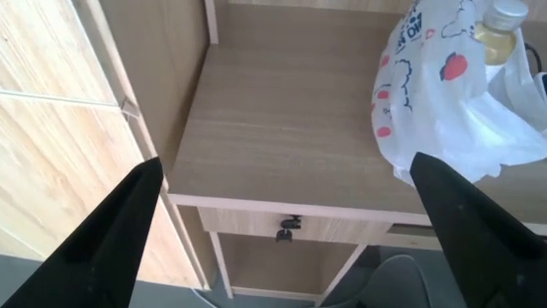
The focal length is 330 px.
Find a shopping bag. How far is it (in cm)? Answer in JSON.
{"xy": [433, 95], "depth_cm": 32.9}
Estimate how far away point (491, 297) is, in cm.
8.6
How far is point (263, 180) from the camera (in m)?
0.418
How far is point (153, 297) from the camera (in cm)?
99.9
